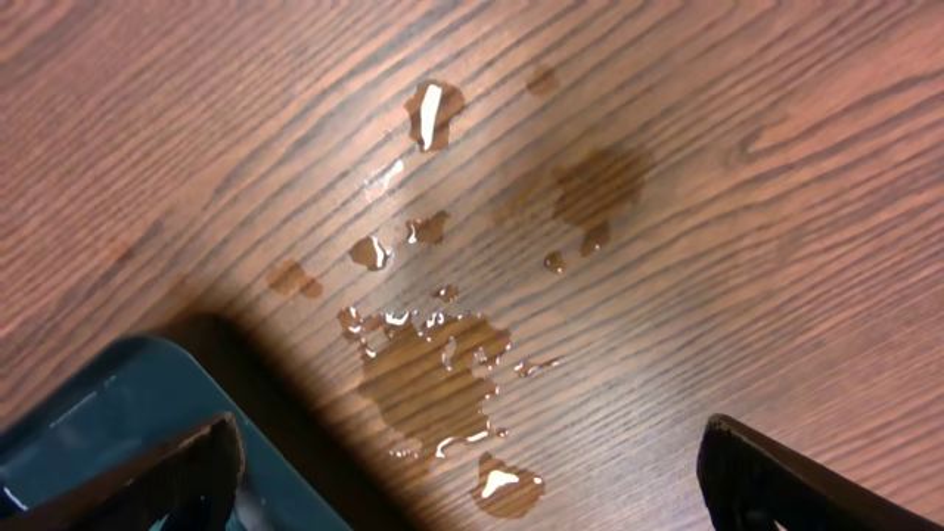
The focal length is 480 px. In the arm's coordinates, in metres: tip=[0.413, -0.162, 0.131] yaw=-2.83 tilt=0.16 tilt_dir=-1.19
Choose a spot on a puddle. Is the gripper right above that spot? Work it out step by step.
Puddle: at (429, 375)
Going straight down, the gripper lands at: (472, 261)
Gap right in the picture ≈ -0.020 m
Gap up in the picture ≈ -0.060 m
Picture right, in the arm's axes = (cos(yaw), sin(yaw)) = (cos(-2.83), sin(-2.83)) = (-0.952, -0.307)
Picture up, in the arm's axes = (-sin(yaw), cos(yaw)) = (0.307, -0.952)
Move = gap right · picture right + gap up · picture up = -0.020 · (-0.952, -0.307) + (-0.060) · (0.307, -0.952) = (0.001, 0.063) m
Goal = tip + move = (0.413, -0.162) + (0.001, 0.063) = (0.414, -0.099) m
Distance to move = √(0.001² + 0.063²) = 0.063 m
Lined up (within 0.02 m)? 0.063 ≥ 0.02, so no
